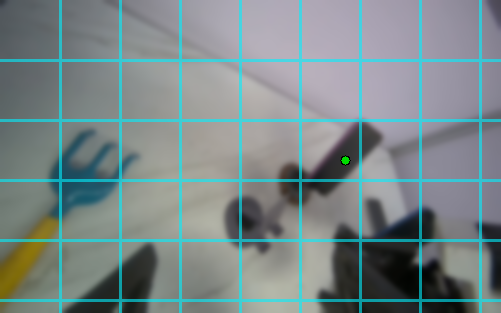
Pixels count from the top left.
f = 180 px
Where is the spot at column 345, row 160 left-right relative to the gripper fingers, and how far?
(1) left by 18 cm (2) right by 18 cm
(2)

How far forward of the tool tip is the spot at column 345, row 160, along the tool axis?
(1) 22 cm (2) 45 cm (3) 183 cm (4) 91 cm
(1)

